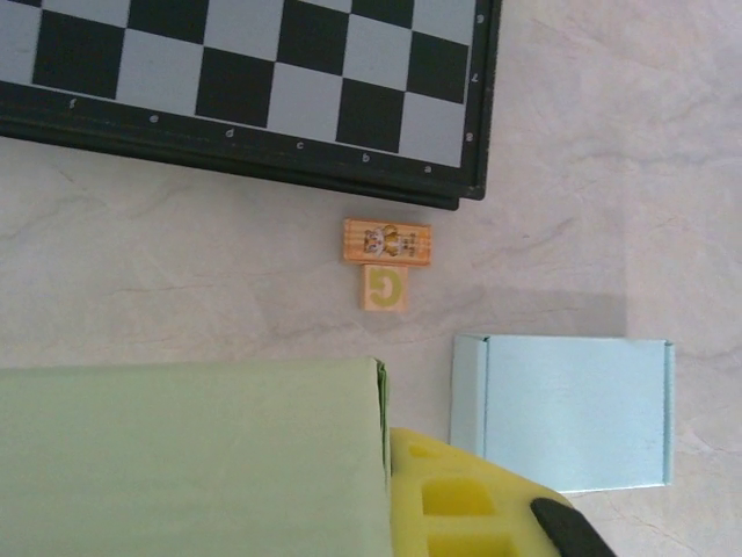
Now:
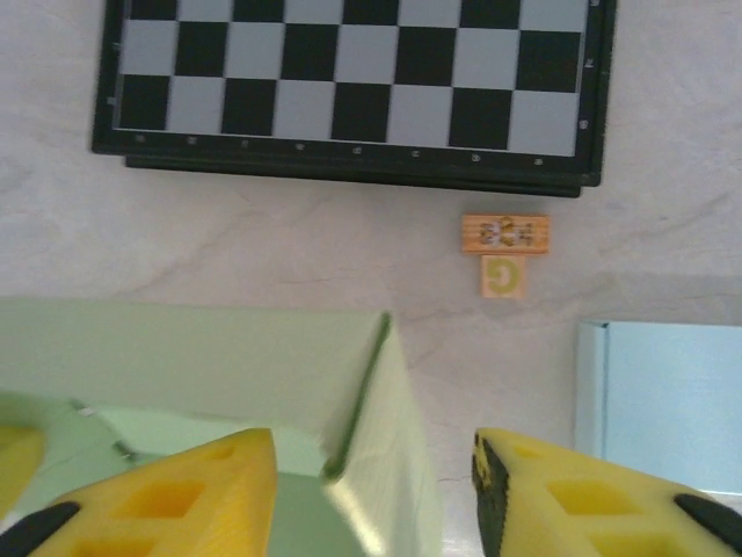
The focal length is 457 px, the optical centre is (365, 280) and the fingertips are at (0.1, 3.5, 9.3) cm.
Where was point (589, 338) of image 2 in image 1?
[470, 351]
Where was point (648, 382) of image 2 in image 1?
[522, 393]
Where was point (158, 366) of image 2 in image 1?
out of view
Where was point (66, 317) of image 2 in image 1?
out of view
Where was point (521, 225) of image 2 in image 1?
[404, 235]
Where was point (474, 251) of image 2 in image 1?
[357, 259]
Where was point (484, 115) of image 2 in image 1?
[375, 113]
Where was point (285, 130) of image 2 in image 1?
[134, 95]
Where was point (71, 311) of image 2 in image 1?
out of view
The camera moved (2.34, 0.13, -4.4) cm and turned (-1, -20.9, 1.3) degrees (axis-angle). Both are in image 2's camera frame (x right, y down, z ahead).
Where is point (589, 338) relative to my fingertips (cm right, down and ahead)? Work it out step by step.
In image 1: (470, 351)
Lens distortion: small
With the camera's turn undone = (470, 351) rotated by (1, 20.9, -1.3) degrees = (673, 349)
Disparity in x = 673 − 589 = 84 px
Pixels from centre = 673 − 365 = 308 px
Depth = (focal length × move right − pixels from centre × move ahead) ÷ disparity = (457 × 2.34 − 308 × (-4.4)) ÷ 84 = (1069.38 − (-1355.2)) ÷ 84 = 2424.58 ÷ 84 = 28.9 cm
Right of the camera = (x − centre x) × depth ÷ focal length = (589 − 365) × 28.9 ÷ 457 = 14.2 cm
Down from the camera = (y − centre y) × depth ÷ focal length = (338 − 280) × 28.9 ÷ 457 = 3.7 cm
Offset = (right, down, depth) − fingertips = (14.2, 3.7, 28.9) − (0.1, 3.5, 9.3) = (14.1, 0.2, 19.6) cm
Between the fingers? no
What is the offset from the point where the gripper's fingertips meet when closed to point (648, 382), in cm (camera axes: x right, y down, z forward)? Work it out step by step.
In image 1: (522, 393)
Lens distortion: small
With the camera's turn undone = (522, 393) rotated by (1, 20.9, -1.3) degrees = (748, 403)
Disparity in x = 748 − 648 = 100 px
Pixels from centre = 748 − 365 = 383 px
Depth = (focal length × move right − pixels from centre × move ahead) ÷ disparity = (457 × 2.34 − 383 × (-4.4)) ÷ 100 = (1069.38 − (-1685.2)) ÷ 100 = 2754.58 ÷ 100 = 27.5 cm
Right of the camera ≈ 17.2 cm
Down from the camera ≈ 6.2 cm
Offset = (right, down, depth) − fingertips = (17.2, 6.2, 27.5) − (0.1, 3.5, 9.3) = (17.1, 2.7, 18.2) cm
Between the fingers? no
